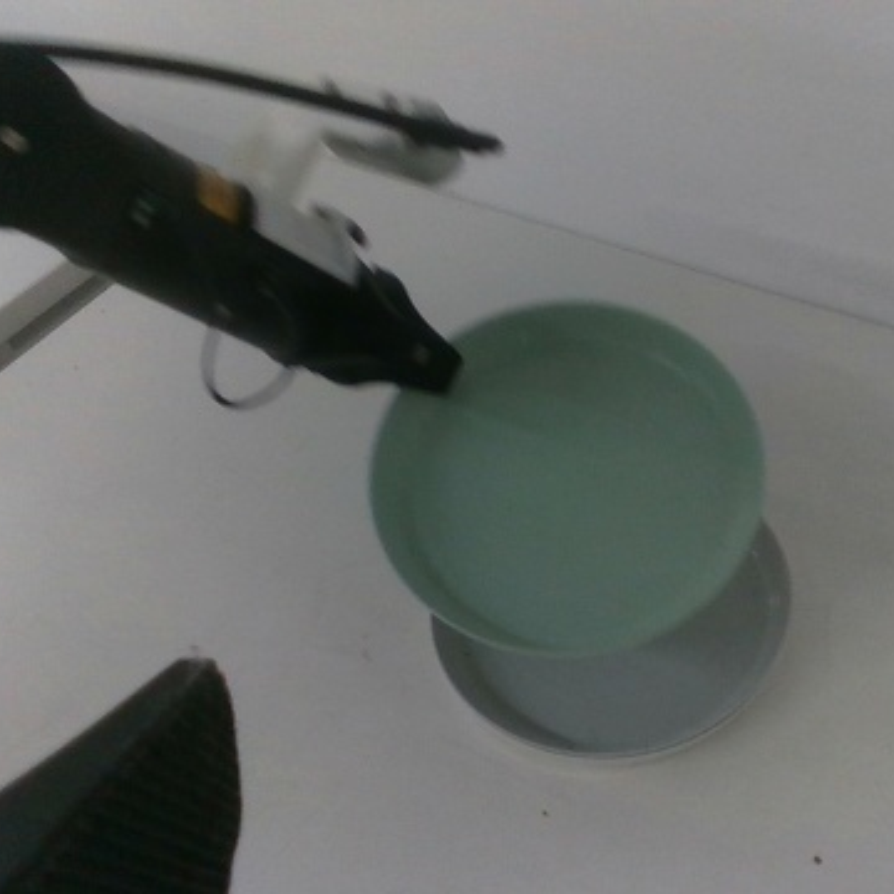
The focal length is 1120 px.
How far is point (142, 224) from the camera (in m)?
0.396
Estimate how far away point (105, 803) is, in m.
0.087
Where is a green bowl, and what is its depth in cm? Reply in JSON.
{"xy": [579, 473], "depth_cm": 51.3}
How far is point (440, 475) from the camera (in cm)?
51.9
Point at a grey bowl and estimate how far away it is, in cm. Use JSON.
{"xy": [597, 704], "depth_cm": 54.8}
